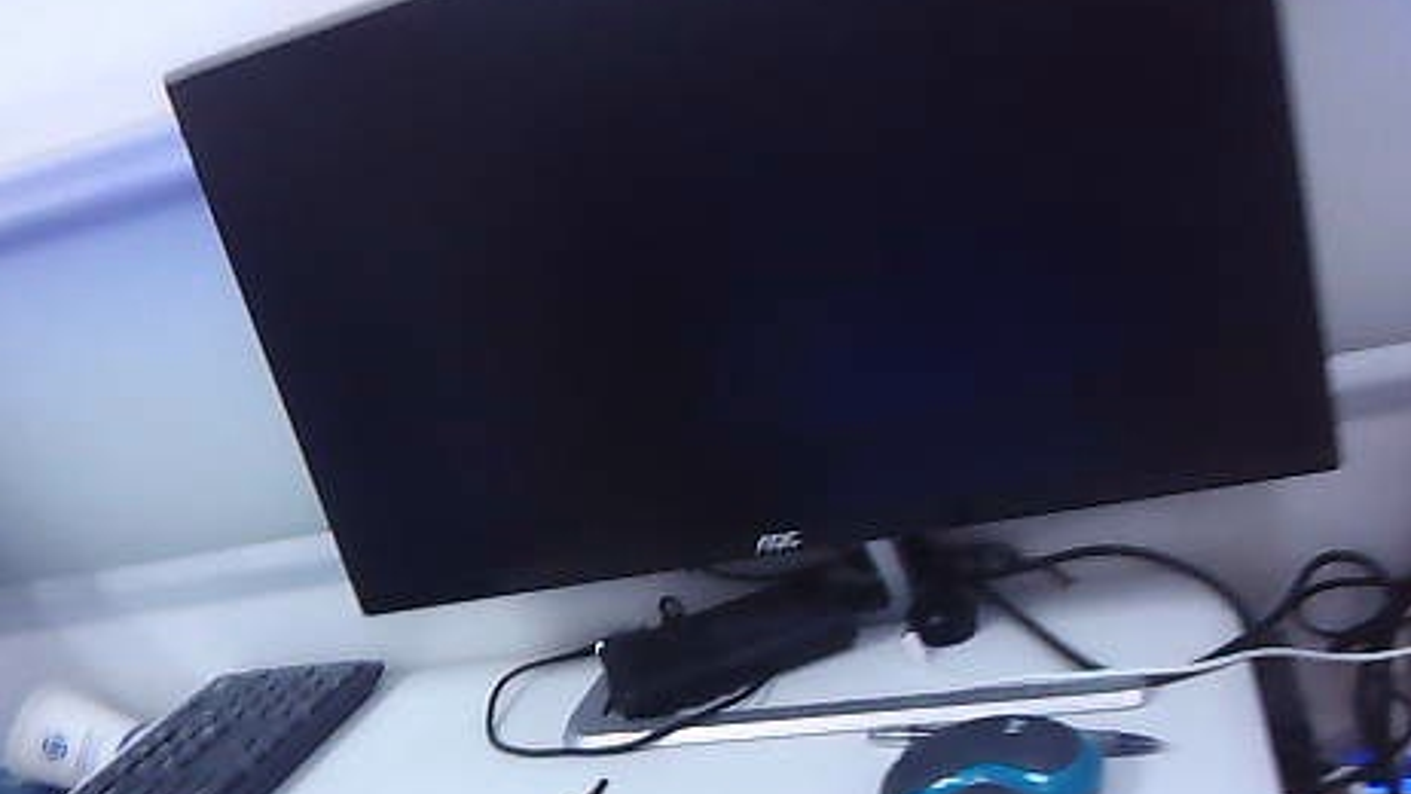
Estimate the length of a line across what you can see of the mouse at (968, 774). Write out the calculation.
True size ≈ 9.4 cm
Opposite edges: (883, 780), (1102, 766)
Apparent size = √((1102 - 883)² + (780 - 766)²) = 219 px
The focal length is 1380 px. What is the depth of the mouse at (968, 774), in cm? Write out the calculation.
Depth = focal length · true size / apparent size = 1380 · 9.4 / 219 = 59.2 cm
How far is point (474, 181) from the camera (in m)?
0.71
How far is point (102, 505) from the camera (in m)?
1.01
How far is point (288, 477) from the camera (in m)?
0.96
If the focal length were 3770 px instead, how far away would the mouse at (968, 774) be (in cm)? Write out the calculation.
Depth = focal length · true size / apparent size = 3770 · 9.4 / 219 = 161.8 cm
